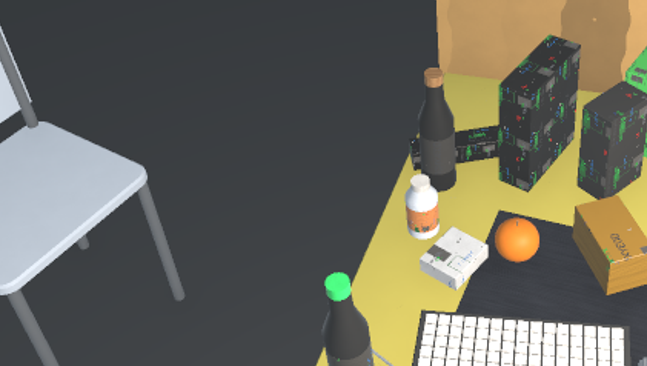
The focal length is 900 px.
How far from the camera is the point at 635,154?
4.733 feet

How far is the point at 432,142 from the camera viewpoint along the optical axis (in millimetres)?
1457

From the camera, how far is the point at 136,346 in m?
2.440

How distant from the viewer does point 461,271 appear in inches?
53.50

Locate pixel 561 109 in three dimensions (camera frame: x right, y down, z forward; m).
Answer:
(0.403, -0.122, 1.484)

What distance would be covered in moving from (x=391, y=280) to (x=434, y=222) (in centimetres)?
11.9

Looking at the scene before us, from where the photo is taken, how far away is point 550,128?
1.476m

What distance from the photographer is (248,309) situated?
2478 millimetres

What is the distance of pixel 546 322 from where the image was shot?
128.8 cm

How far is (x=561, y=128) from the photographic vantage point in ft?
4.975

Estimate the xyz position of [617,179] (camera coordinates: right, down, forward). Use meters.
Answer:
(0.485, -0.005, 1.447)

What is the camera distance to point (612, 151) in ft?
4.558

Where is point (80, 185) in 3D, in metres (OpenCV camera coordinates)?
(-0.572, 0.002, 2.226)

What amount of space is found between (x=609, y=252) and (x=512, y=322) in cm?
17.4
